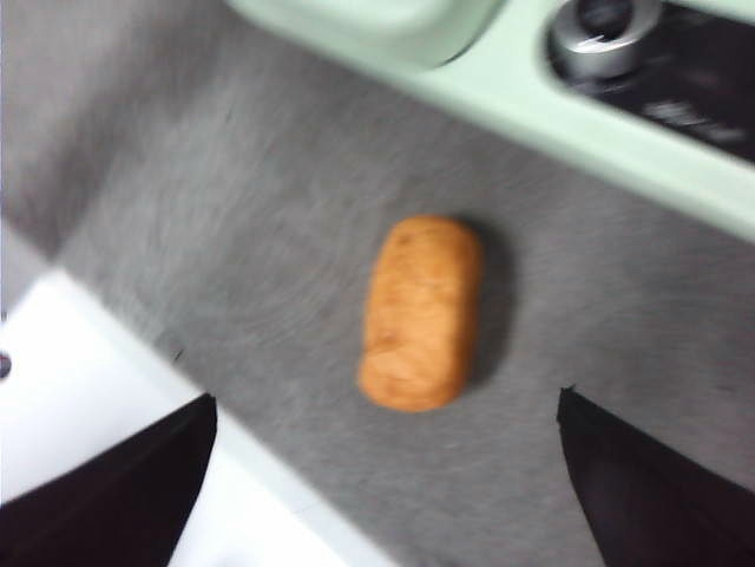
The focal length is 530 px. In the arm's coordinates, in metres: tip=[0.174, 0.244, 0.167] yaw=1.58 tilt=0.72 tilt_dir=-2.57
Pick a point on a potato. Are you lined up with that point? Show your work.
Potato: pixel (421, 315)
Where the gripper would land if lowered vertically: (515, 408)
Gap right in the image ~ -0.028 m
Gap up in the image ~ 0.037 m
Image right, in the arm's axes = (cos(yaw), sin(yaw)) = (cos(1.58), sin(1.58)) = (-0.009, 1.000)
Image up, in the arm's axes = (-sin(yaw), cos(yaw)) = (-1.000, -0.009)
Move = gap right * image right + gap up * image up = -0.028 * (-0.009, 1.000) + 0.037 * (-1.000, -0.009) = (-0.037, -0.028) m
Target = tip + move = (0.174, 0.244) + (-0.037, -0.028) = (0.137, 0.216) m
Length of the move = sqrt((-0.037)**2 + (-0.028)**2) = 0.046 m
Lined up (within 0.02 m)? 0.046 >= 0.02, so no
